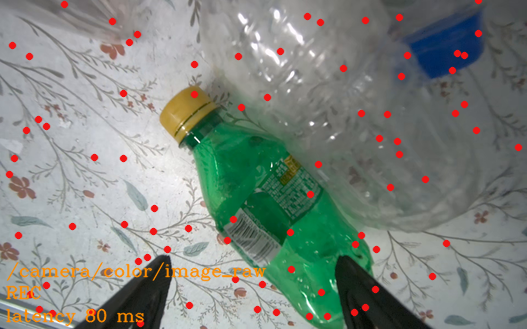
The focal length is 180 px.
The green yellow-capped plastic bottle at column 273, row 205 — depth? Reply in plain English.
The green yellow-capped plastic bottle at column 273, row 205 appears at a camera distance of 10.4 cm.
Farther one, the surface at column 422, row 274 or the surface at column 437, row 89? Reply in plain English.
Measured from the camera, the farther of the surface at column 422, row 274 and the surface at column 437, row 89 is the surface at column 422, row 274.
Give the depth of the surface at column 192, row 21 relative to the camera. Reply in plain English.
Measured from the camera, the surface at column 192, row 21 is 10.7 cm away.
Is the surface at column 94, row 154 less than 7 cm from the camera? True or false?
false
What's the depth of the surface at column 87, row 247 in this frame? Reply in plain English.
Relative to the camera, the surface at column 87, row 247 sits at a depth of 15.3 cm.
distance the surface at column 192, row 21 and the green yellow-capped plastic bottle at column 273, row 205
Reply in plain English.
The segment joining the surface at column 192, row 21 and the green yellow-capped plastic bottle at column 273, row 205 has a length of 11.0 cm.
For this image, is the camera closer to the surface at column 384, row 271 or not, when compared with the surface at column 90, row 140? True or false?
false
